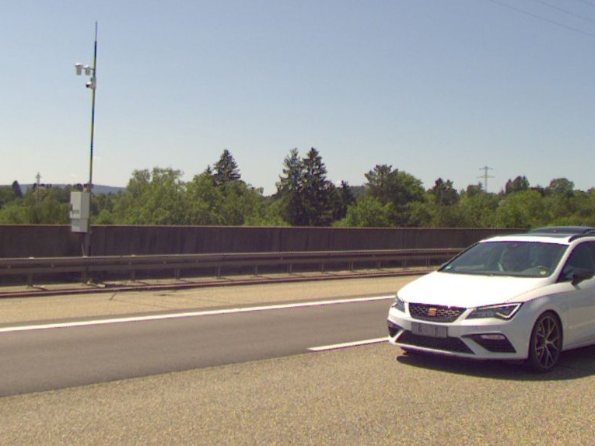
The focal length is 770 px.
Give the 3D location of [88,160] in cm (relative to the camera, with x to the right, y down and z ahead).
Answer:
(-491, -140, 1768)

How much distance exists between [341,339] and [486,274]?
221 centimetres

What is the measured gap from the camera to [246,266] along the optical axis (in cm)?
2186

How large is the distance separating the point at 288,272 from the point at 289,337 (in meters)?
11.7

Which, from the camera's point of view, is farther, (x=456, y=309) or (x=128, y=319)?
(x=128, y=319)

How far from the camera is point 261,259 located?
20.6 metres

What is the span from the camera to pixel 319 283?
65.5ft

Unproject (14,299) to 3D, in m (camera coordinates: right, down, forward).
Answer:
(-5.58, 1.45, 14.73)

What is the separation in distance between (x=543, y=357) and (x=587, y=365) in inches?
29.2

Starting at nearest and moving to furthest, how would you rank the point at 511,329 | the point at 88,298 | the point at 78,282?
the point at 511,329, the point at 88,298, the point at 78,282

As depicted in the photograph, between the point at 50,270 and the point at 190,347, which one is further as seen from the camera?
the point at 50,270

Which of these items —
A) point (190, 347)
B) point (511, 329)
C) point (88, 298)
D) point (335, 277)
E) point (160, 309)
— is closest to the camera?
point (511, 329)

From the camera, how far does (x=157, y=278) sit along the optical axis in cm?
1876

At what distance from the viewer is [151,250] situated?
19.5 m

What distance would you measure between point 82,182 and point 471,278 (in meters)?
11.4

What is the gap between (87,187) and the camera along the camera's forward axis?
17.7 metres

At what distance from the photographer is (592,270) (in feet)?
29.1

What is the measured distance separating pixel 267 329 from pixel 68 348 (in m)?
3.09

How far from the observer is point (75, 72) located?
1763 centimetres

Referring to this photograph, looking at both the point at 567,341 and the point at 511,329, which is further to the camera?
the point at 567,341

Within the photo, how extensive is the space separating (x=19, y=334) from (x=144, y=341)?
1.84m

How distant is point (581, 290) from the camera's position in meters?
8.90

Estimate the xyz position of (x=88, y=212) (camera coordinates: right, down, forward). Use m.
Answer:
(-4.90, -0.24, 17.63)
